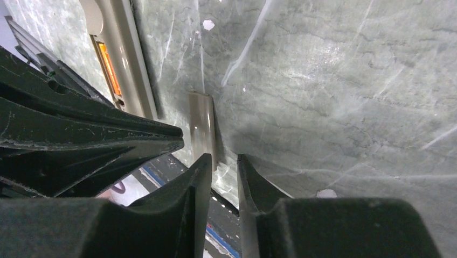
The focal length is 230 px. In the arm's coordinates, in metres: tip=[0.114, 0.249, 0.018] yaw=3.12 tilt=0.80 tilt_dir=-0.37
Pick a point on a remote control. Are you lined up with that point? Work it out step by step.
Remote control: pixel (125, 59)
Going straight down, the gripper lands at: (233, 150)
Offset right in the image ≈ -0.089 m
Offset up in the image ≈ 0.044 m
Image right, in the arm's axes = (cos(yaw), sin(yaw)) = (cos(3.12), sin(3.12)) = (-1.000, 0.022)
Image up, in the arm's axes = (-sin(yaw), cos(yaw)) = (-0.022, -1.000)
Move = offset right × image right + offset up × image up = -0.089 × (-1.000, 0.022) + 0.044 × (-0.022, -1.000) = (0.088, -0.046) m
Target = tip + move = (0.114, 0.249) + (0.088, -0.046) = (0.202, 0.203) m
Distance to move = √(0.088² + (-0.046)²) = 0.099 m
Lined up (within 0.02 m)? 0.099 ≥ 0.02, so no
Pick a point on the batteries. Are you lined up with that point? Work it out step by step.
Batteries: pixel (108, 65)
Going straight down, the gripper lands at: (233, 150)
Offset right in the image ≈ -0.115 m
Offset up in the image ≈ 0.035 m
Image right, in the arm's axes = (cos(yaw), sin(yaw)) = (cos(3.12), sin(3.12)) = (-1.000, 0.022)
Image up, in the arm's axes = (-sin(yaw), cos(yaw)) = (-0.022, -1.000)
Move = offset right × image right + offset up × image up = -0.115 × (-1.000, 0.022) + 0.035 × (-0.022, -1.000) = (0.114, -0.038) m
Target = tip + move = (0.114, 0.249) + (0.114, -0.038) = (0.228, 0.211) m
Distance to move = √(0.114² + (-0.038)²) = 0.120 m
Lined up (within 0.02 m)? 0.120 ≥ 0.02, so no
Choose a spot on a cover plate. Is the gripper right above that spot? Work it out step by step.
Cover plate: pixel (202, 126)
Going straight down, the gripper lands at: (233, 150)
Offset right in the image ≈ -0.024 m
Offset up in the image ≈ 0.009 m
Image right, in the arm's axes = (cos(yaw), sin(yaw)) = (cos(3.12), sin(3.12)) = (-1.000, 0.022)
Image up, in the arm's axes = (-sin(yaw), cos(yaw)) = (-0.022, -1.000)
Move = offset right × image right + offset up × image up = -0.024 × (-1.000, 0.022) + 0.009 × (-0.022, -1.000) = (0.024, -0.010) m
Target = tip + move = (0.114, 0.249) + (0.024, -0.010) = (0.138, 0.239) m
Distance to move = √(0.024² + (-0.010)²) = 0.026 m
Lined up (within 0.02 m)? 0.026 ≥ 0.02, so no
